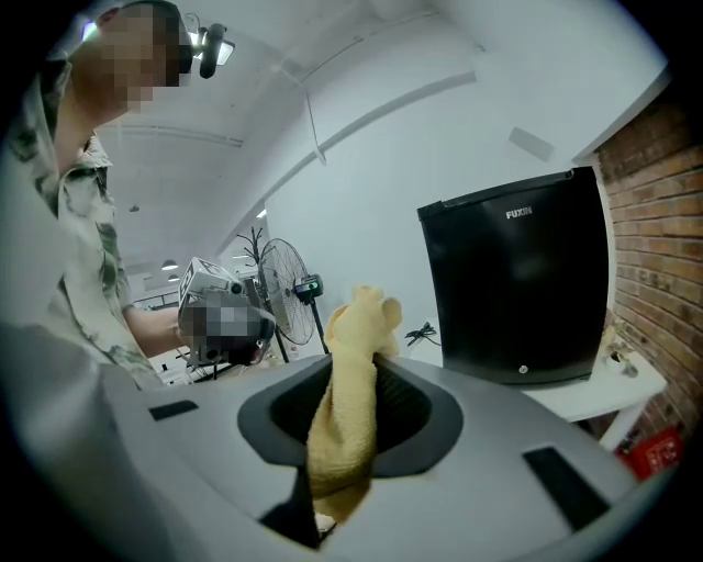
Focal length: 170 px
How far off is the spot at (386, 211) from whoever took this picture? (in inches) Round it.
40
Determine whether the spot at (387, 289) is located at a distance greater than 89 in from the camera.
No
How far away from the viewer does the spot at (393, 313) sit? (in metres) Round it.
0.11
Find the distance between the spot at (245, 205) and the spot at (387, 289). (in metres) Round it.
2.28
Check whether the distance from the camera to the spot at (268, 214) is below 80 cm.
No
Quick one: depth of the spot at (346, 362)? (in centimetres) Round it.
10
